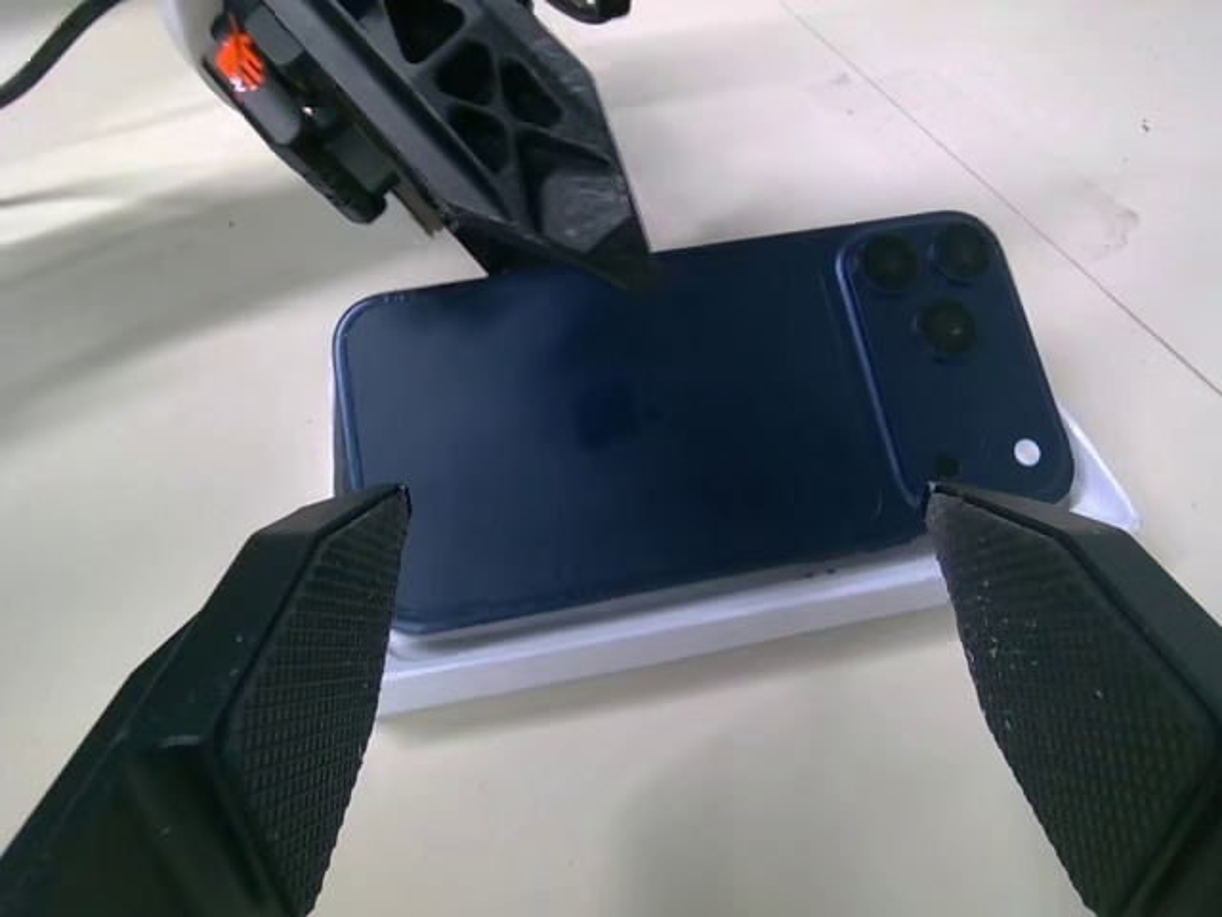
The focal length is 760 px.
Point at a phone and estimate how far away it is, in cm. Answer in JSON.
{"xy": [592, 440], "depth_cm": 15.5}
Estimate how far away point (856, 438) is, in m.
0.163
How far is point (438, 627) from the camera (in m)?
0.145
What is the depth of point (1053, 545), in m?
0.074
